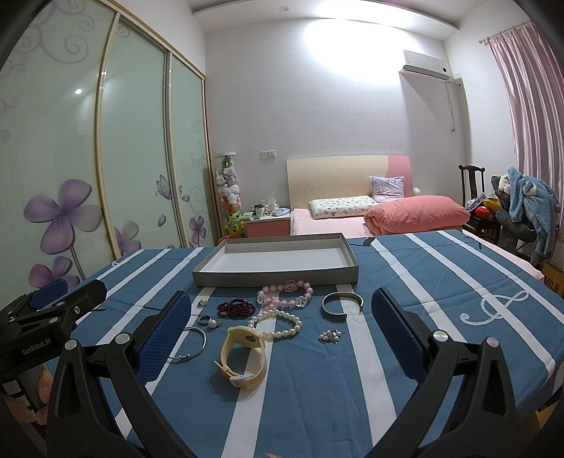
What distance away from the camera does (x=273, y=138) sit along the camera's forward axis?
233.4 cm

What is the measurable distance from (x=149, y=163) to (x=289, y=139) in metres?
1.544

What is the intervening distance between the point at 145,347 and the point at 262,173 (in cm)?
248.2

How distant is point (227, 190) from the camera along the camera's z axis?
7.530ft

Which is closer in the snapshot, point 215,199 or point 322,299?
point 322,299

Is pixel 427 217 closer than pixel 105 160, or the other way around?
pixel 105 160

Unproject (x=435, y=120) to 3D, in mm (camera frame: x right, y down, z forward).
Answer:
(2057, -1446, 2090)

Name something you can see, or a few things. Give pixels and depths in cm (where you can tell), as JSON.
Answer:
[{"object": "shallow grey tray", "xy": [279, 277], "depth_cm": 39.2}, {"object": "open silver cuff", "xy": [342, 305], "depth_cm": 32.6}, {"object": "pink bead bracelet", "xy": [287, 292]}, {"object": "yellow watch", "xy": [243, 356], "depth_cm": 24.0}, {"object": "pearl bracelet", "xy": [279, 326]}, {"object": "dark red bead bracelet", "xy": [236, 308]}]

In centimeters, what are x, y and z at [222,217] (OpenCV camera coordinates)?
(-66.6, -12.9, 239.5)

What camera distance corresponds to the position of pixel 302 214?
7.328 feet

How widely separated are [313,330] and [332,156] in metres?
2.328

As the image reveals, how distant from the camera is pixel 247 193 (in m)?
2.509

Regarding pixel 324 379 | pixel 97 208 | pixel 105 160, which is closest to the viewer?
pixel 324 379

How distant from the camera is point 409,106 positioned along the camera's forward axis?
208.6cm

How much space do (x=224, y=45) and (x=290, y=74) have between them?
40.66 inches

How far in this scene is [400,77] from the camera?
78.19 inches

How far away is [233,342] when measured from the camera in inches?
9.77

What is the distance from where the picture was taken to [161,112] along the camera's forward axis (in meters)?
1.413
